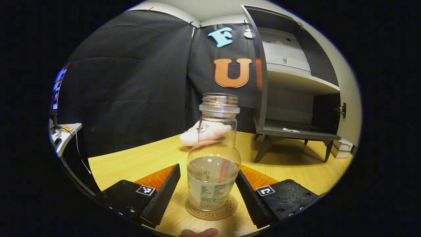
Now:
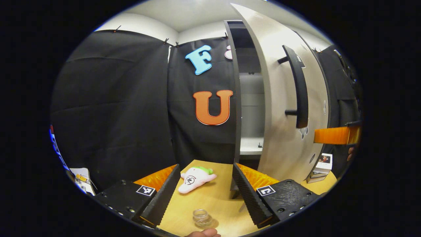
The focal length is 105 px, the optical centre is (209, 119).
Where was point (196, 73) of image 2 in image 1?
[218, 46]
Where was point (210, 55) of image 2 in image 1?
[230, 34]
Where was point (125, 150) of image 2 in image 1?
[133, 104]
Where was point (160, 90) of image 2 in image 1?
[182, 56]
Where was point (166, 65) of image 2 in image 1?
[190, 39]
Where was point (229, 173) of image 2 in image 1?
[245, 138]
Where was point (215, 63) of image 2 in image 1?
[235, 40]
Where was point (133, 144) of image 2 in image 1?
[144, 100]
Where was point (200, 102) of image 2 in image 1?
[219, 67]
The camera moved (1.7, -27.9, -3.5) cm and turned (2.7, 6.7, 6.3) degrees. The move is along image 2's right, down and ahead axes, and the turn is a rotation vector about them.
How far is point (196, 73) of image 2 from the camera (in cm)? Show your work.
Same point in image 1: (218, 46)
Lens distortion: too large to triangulate
Depth ≈ 79.9 cm
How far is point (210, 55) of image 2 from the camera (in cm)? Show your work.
Same point in image 1: (230, 34)
Lens distortion: too large to triangulate
Depth ≈ 74.1 cm
